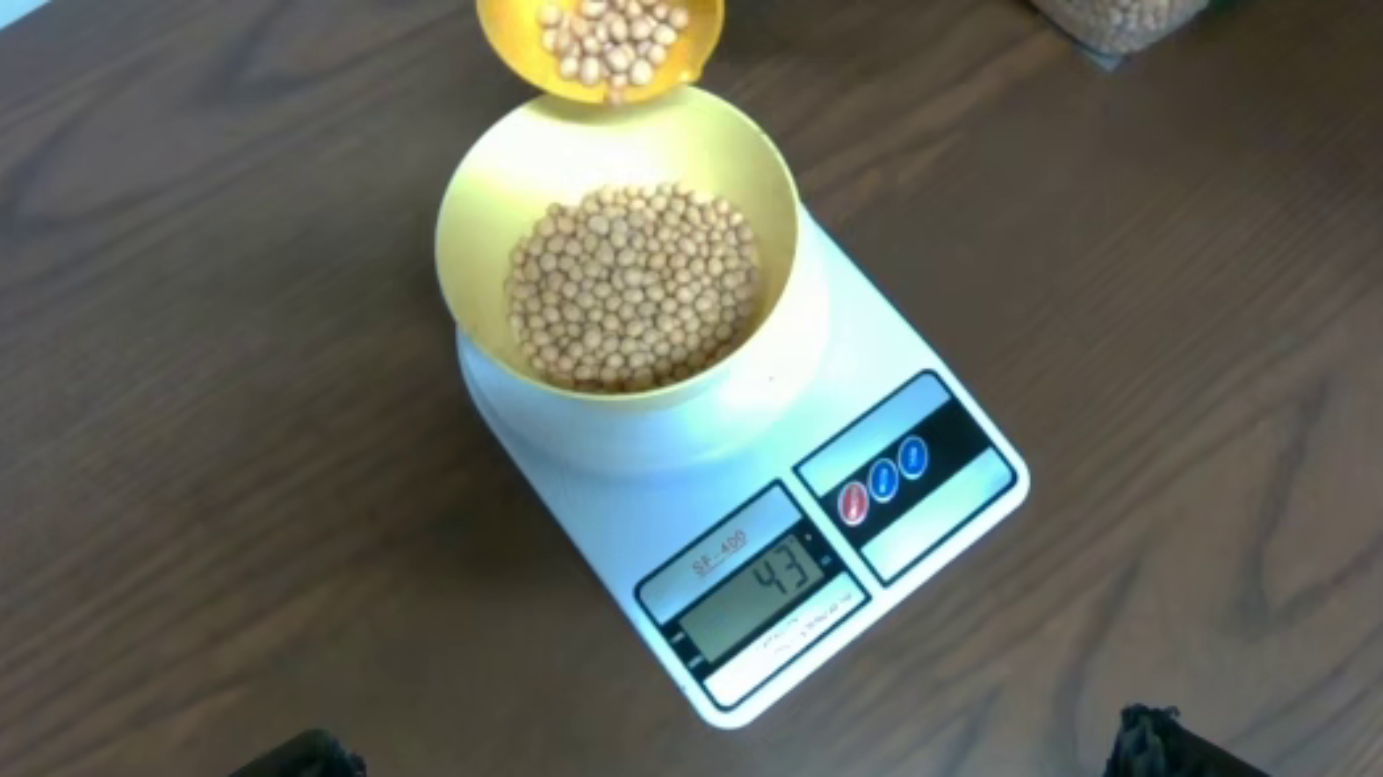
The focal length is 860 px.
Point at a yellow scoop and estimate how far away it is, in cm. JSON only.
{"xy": [599, 40], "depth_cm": 23.9}
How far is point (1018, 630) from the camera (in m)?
0.320
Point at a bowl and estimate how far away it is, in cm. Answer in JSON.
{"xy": [773, 204], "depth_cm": 29.2}
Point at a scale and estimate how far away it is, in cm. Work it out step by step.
Position in the image: (902, 333)
Endpoints: (580, 550), (886, 303)
Size in pixels = √((886 - 580)² + (550 - 303)²) = 393 px
True size ≈ 15.1 cm
Depth = focal length · true size / size in pixels = 860 · 15.1 / 393 = 33.0 cm
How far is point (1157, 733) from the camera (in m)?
0.087
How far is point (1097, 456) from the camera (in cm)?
33.9
